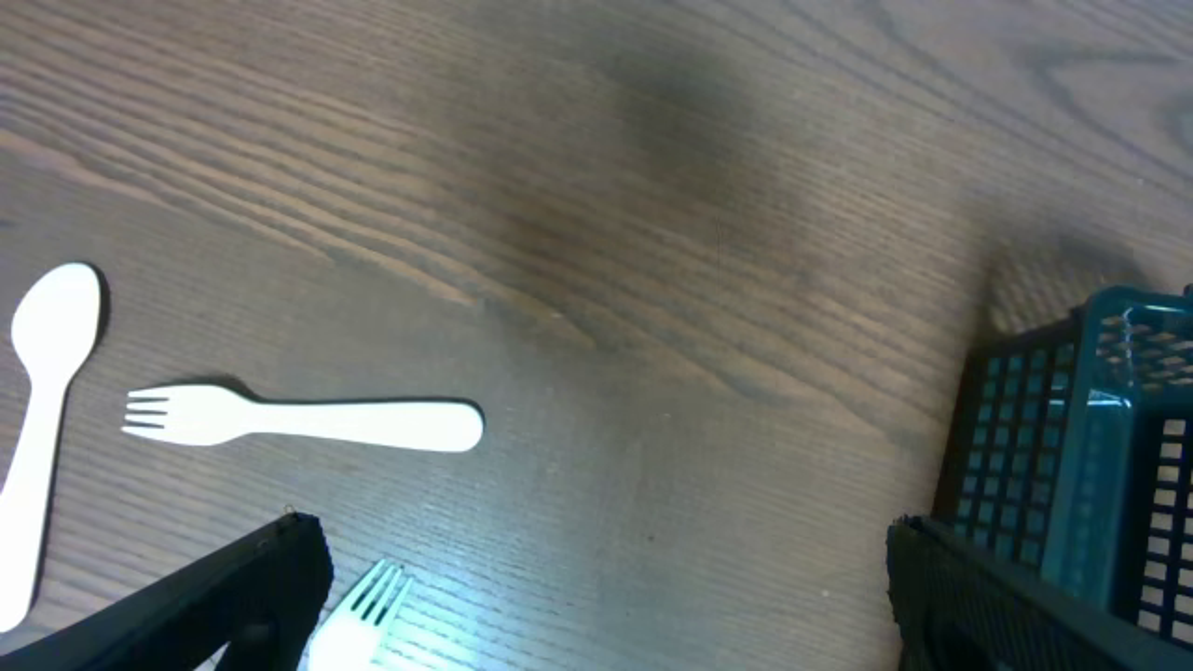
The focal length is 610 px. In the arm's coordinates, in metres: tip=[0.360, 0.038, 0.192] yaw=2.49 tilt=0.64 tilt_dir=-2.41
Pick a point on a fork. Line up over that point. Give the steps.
Fork: at (200, 416)
Where the gripper would land: (539, 475)
Gap right in the picture ≈ -0.155 m
Gap up in the picture ≈ 0.025 m
Picture right, in the arm's axes = (cos(yaw), sin(yaw)) = (cos(2.49), sin(2.49)) = (-0.795, 0.606)
Picture up, in the arm's axes = (-sin(yaw), cos(yaw)) = (-0.606, -0.795)
Move = gap right × picture right + gap up × picture up = -0.155 × (-0.795, 0.606) + 0.025 × (-0.606, -0.795) = (0.108, -0.114) m
Target = tip + move = (0.360, 0.038) + (0.108, -0.114) = (0.468, -0.076) m
Distance to move = √(0.108² + (-0.114)²) = 0.157 m
Lined up already (within 0.02 m)? 0.157 ≥ 0.02, so no
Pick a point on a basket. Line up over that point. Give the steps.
Basket: at (1067, 472)
Where the gripper would land: (539, 475)
Gap right in the picture ≈ 0.207 m
Gap up in the picture ≈ 0.007 m
Picture right, in the arm's axes = (cos(yaw), sin(yaw)) = (cos(2.49), sin(2.49)) = (-0.795, 0.606)
Picture up, in the arm's axes = (-sin(yaw), cos(yaw)) = (-0.606, -0.795)
Move = gap right × picture right + gap up × picture up = 0.207 × (-0.795, 0.606) + 0.007 × (-0.606, -0.795) = (-0.169, 0.120) m
Target = tip + move = (0.360, 0.038) + (-0.169, 0.120) = (0.191, 0.158) m
Distance to move = √((-0.169)² + 0.120²) = 0.207 m
Lined up already (within 0.02 m)? 0.207 ≥ 0.02, so no
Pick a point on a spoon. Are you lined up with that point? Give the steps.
Spoon: at (56, 319)
Where the gripper would land: (539, 475)
Gap right in the picture ≈ -0.222 m
Gap up in the picture ≈ 0.068 m
Picture right, in the arm's axes = (cos(yaw), sin(yaw)) = (cos(2.49), sin(2.49)) = (-0.795, 0.606)
Picture up, in the arm's axes = (-sin(yaw), cos(yaw)) = (-0.606, -0.795)
Move = gap right × picture right + gap up × picture up = -0.222 × (-0.795, 0.606) + 0.068 × (-0.606, -0.795) = (0.135, -0.189) m
Target = tip + move = (0.360, 0.038) + (0.135, -0.189) = (0.495, -0.151) m
Distance to move = √(0.135² + (-0.189)²) = 0.232 m
Lined up (within 0.02 m)? 0.232 ≥ 0.02, so no
